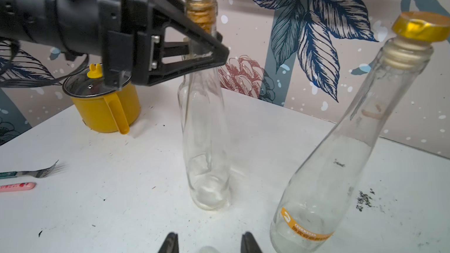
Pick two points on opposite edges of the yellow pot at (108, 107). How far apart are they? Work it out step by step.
True size ~ 17.4 cm
Opposite edges: (88, 72), (127, 132)
Size in pixels = sqrt((127 - 88)**2 + (132 - 72)**2) = 72 px
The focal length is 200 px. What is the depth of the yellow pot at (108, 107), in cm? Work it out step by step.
Distance = focal length * true size / size in pixels = 200 * 17.4 / 72 = 48.3 cm
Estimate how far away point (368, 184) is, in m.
0.433
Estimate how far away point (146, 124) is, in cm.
57.8
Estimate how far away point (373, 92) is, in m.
0.161
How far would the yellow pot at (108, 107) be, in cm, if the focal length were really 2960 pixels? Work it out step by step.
Distance = focal length * true size / size in pixels = 2960 * 17.4 / 72 = 715.3 cm
